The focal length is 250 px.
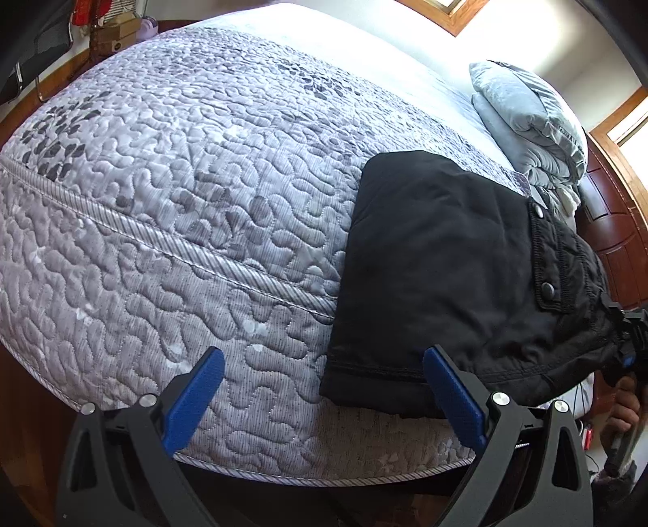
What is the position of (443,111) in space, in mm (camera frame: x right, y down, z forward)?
(411, -568, 646)

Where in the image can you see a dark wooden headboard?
[615, 239]

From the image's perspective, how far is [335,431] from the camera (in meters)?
0.164

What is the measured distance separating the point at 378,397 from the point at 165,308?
6.08 inches

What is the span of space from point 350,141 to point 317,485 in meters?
0.385

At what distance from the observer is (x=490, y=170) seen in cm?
56.4

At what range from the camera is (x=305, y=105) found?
303 mm

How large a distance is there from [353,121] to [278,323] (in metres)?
0.332

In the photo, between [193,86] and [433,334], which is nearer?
[433,334]

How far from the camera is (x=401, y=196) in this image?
19.3cm

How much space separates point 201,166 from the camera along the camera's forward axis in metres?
0.196

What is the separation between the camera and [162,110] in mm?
200

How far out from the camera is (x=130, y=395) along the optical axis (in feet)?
0.381

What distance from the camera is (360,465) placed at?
162mm

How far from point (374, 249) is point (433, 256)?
0.044m

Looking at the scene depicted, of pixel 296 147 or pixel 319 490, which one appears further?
pixel 296 147

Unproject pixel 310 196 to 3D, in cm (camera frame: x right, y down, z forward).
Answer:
(-1.3, -7.7, 23.2)

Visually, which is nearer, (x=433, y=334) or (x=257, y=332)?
(x=433, y=334)
